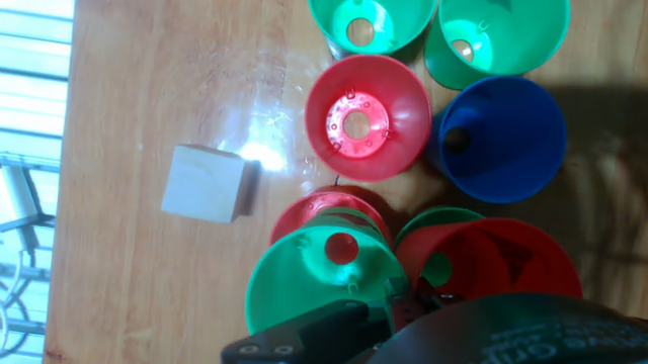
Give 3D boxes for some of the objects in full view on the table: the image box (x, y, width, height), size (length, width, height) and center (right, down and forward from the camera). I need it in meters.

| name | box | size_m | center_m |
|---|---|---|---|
| blue plastic cup | [425, 76, 142, 127] | [0.076, 0.073, 0.090] | [0.109, -0.028, 0.323] |

